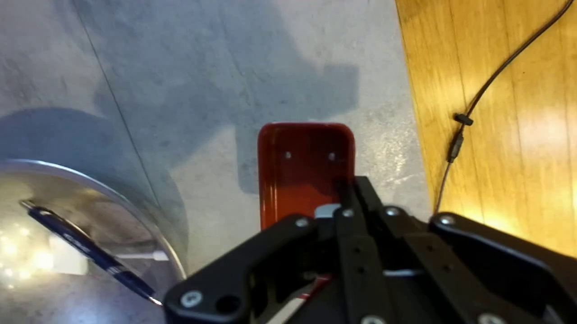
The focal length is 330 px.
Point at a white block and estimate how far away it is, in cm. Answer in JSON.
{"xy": [67, 258], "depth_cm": 28.8}
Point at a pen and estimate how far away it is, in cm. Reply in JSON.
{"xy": [89, 250], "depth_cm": 26.3}
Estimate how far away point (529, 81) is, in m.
0.965
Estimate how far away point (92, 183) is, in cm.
21.8
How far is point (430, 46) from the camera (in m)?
0.952
